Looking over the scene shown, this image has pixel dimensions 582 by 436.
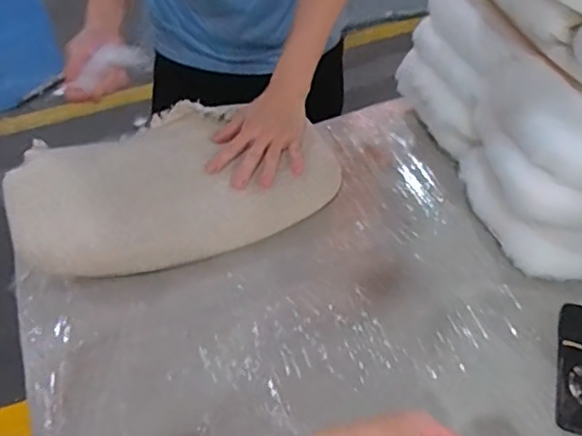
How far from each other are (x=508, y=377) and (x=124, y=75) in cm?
74.9

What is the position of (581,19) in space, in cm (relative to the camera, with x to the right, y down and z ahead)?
(31.3, -21.4, 61.6)

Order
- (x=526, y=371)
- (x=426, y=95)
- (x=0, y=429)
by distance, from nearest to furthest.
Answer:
(x=526, y=371), (x=426, y=95), (x=0, y=429)

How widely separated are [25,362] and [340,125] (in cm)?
59.2

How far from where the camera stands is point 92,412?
67.0cm

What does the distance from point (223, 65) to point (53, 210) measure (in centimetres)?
44.0

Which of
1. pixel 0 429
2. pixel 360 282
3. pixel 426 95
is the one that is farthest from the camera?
pixel 0 429

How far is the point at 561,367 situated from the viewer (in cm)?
65.6

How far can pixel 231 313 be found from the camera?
0.740 m

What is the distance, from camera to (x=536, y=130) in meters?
0.641

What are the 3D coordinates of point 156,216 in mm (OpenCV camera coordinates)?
(-179, -2, 786)

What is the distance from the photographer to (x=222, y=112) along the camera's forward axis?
90.8 cm

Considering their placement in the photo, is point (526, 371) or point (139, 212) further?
point (139, 212)

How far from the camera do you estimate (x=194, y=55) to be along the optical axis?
1.088m

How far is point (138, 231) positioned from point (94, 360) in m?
0.170

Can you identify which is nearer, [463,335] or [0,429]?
[463,335]

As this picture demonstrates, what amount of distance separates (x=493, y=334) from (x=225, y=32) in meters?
0.670

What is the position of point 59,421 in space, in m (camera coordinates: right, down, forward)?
(-0.257, 0.227, 0.661)

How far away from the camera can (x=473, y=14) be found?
0.775m

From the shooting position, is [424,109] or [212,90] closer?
[424,109]

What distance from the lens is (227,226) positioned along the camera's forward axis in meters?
0.805

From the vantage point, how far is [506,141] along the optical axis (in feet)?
2.230

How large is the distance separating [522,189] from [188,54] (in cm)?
67.6
